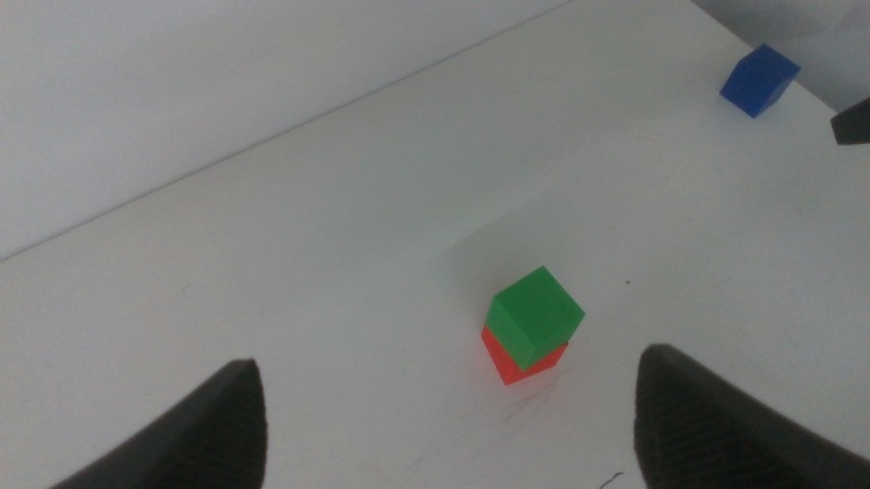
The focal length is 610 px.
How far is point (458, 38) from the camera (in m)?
0.732
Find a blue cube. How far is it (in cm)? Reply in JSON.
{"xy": [760, 79], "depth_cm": 70.0}
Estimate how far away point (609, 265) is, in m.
0.604
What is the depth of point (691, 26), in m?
0.807
